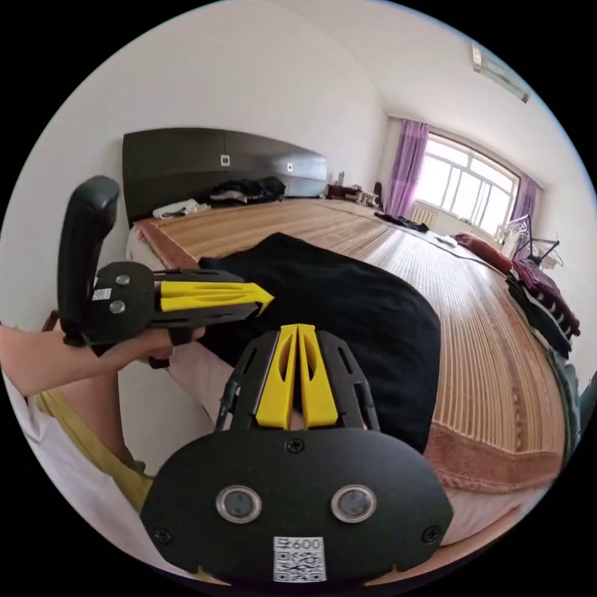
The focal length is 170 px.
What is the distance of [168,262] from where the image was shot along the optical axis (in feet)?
1.279

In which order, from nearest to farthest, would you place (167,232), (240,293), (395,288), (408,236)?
(240,293) → (395,288) → (167,232) → (408,236)

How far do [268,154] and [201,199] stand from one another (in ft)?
3.117

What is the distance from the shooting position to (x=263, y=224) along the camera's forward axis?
731 mm

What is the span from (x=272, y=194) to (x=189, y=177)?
738 mm

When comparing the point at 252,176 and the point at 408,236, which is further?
the point at 252,176

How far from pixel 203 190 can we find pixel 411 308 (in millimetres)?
1706

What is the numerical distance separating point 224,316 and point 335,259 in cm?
27.5

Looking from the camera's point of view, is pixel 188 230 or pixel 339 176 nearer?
pixel 188 230

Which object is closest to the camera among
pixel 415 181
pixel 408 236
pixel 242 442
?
pixel 242 442

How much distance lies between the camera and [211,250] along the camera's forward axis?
0.457m

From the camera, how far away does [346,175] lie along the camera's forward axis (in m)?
2.754

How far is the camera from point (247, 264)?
0.332 m

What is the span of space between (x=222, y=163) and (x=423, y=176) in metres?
4.973

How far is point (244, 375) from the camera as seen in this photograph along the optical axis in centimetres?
7.5

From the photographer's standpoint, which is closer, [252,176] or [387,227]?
[387,227]

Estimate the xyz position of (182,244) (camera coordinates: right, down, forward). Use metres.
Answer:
(-0.380, -0.214, 0.483)

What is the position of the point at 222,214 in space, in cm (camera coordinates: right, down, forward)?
(-42.2, -53.6, 84.9)

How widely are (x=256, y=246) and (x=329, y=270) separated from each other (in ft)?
0.664

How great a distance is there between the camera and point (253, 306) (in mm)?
194

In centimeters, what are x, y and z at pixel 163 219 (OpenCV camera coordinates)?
(-75.4, -50.5, 73.8)

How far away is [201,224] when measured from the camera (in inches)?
26.36

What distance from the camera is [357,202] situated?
2416mm
